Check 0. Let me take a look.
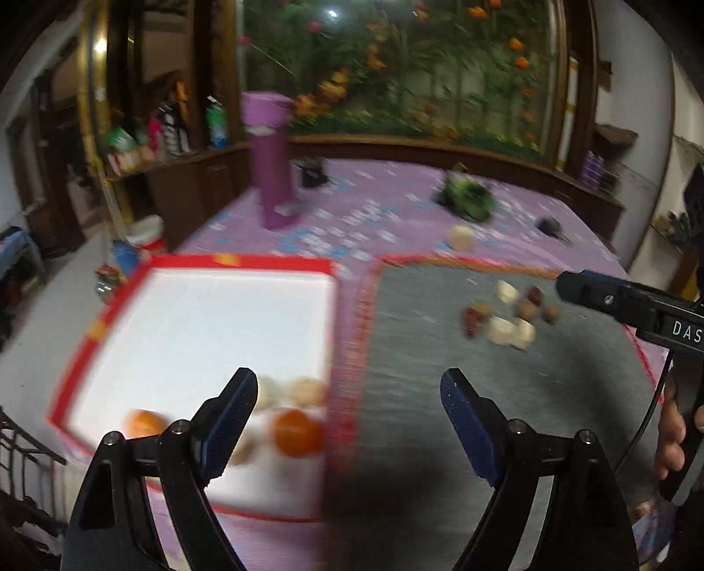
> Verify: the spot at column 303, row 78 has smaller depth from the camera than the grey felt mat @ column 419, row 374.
Nope
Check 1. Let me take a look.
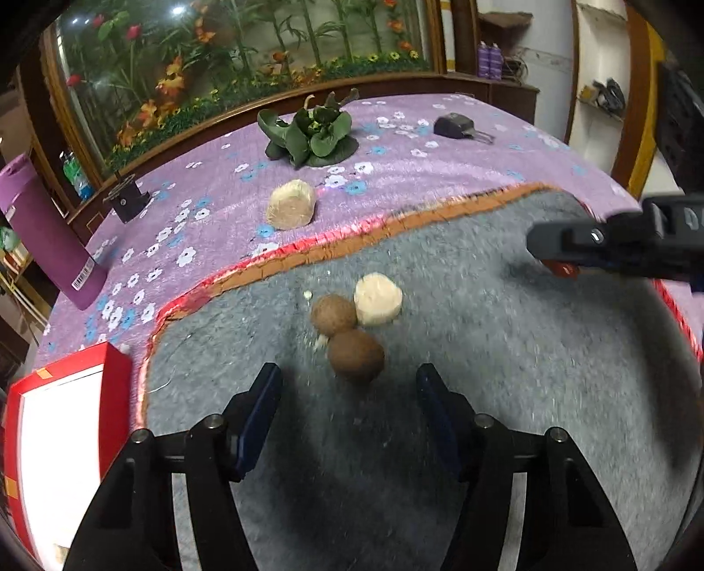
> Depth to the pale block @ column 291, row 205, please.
Maybe 20 centimetres.
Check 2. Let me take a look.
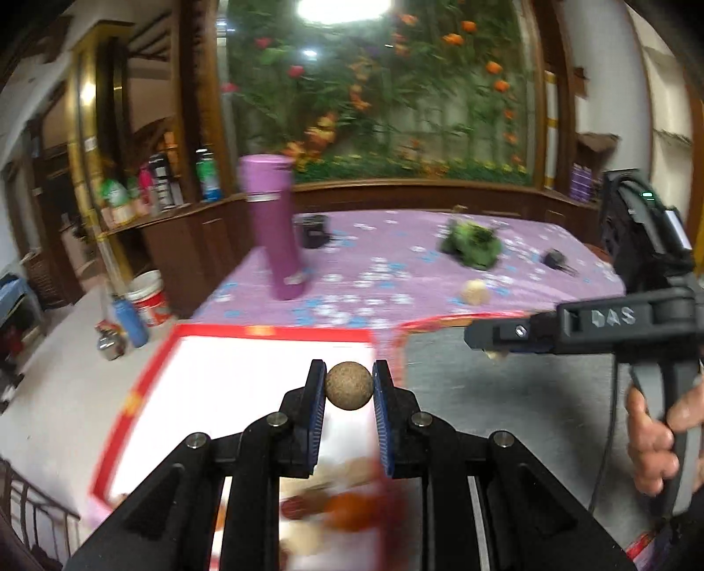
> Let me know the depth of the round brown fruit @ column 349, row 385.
It's 11 centimetres away.
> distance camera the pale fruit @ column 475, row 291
36 centimetres.
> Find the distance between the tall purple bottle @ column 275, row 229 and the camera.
The tall purple bottle @ column 275, row 229 sits about 36 centimetres away.
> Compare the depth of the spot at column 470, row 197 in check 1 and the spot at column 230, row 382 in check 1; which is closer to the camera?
Closer: the spot at column 230, row 382 in check 1
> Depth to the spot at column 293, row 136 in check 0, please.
I'd estimate 124 centimetres.
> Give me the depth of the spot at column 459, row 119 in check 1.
Looks like 29 centimetres.
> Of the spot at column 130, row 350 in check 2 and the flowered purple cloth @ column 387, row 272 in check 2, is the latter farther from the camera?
Nope
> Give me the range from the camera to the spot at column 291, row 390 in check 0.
The camera is 20 centimetres from the spot at column 291, row 390 in check 0.
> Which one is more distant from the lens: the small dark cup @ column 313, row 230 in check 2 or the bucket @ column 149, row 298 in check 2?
My answer is the bucket.
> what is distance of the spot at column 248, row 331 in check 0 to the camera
It's about 25 centimetres away.
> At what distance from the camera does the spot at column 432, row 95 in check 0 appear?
That's 107 centimetres.
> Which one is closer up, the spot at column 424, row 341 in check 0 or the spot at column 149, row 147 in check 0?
It's the spot at column 424, row 341 in check 0.
